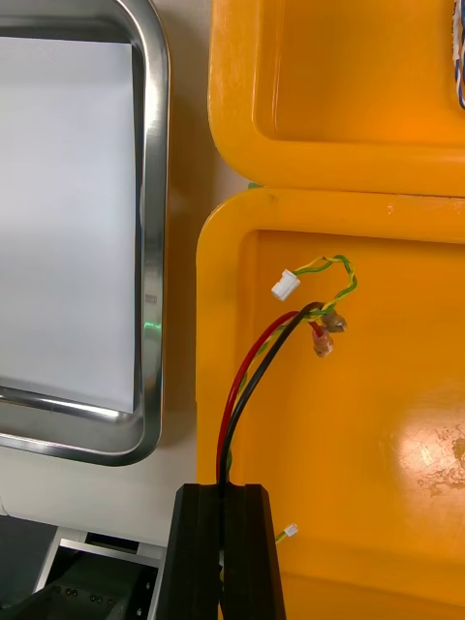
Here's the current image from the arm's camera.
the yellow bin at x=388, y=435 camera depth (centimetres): 23.6
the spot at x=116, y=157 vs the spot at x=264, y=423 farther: spot at x=264, y=423
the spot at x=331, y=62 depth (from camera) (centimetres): 17.4
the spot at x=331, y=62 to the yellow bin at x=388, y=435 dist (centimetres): 20.8
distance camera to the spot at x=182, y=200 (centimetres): 20.9
